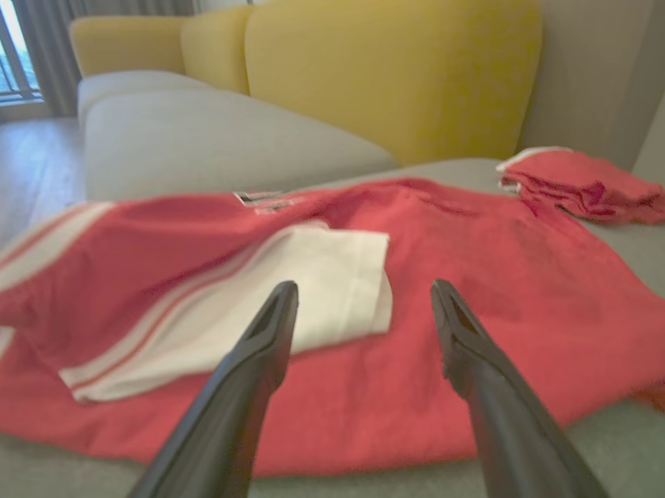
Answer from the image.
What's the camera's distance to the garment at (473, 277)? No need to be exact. 8 in
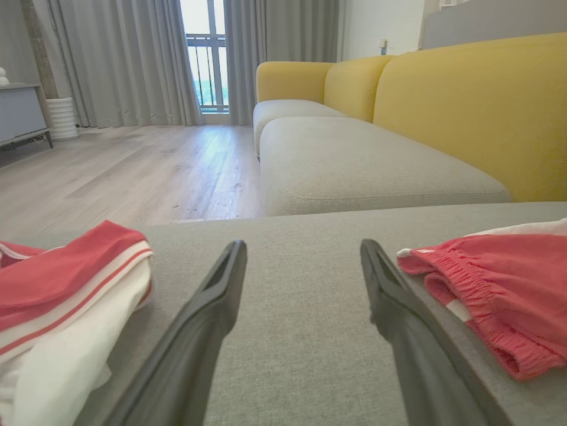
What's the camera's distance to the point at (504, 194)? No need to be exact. 25 in
